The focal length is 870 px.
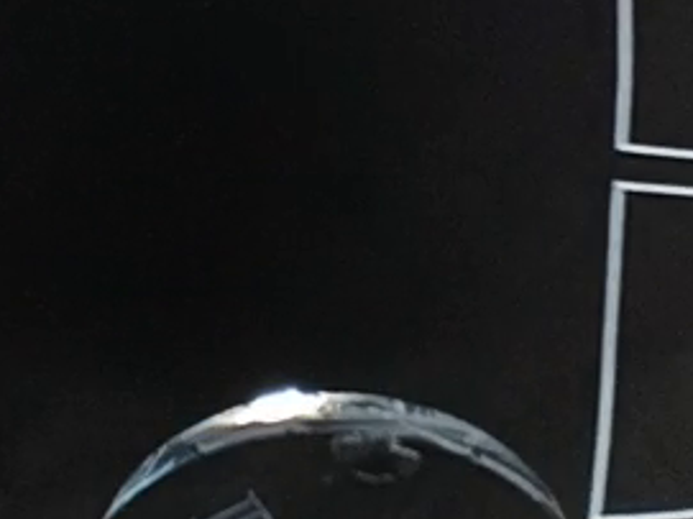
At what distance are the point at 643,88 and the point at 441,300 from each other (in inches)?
2.43

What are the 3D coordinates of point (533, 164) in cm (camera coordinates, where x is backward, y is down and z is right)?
(-17.0, -1.8, 3.7)

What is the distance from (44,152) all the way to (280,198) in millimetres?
46

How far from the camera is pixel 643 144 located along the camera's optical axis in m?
0.17

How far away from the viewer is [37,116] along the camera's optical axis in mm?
157

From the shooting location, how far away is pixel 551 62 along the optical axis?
170 mm

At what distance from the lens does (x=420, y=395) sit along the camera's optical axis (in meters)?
0.17

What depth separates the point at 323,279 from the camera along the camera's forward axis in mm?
165

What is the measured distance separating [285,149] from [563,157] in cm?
5.6

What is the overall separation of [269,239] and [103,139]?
3.7 cm

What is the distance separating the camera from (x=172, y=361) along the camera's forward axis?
161 mm

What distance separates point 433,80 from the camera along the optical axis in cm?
16.7

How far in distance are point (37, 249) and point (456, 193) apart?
81 millimetres

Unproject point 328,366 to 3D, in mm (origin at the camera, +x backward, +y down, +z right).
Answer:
(-165, 20, -3)

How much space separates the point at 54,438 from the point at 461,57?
10.8cm

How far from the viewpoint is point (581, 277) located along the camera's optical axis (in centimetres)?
17.1

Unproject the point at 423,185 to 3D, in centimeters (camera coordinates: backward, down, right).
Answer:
(-16.7, -1.4, 1.5)

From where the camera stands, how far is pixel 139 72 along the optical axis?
0.16 m
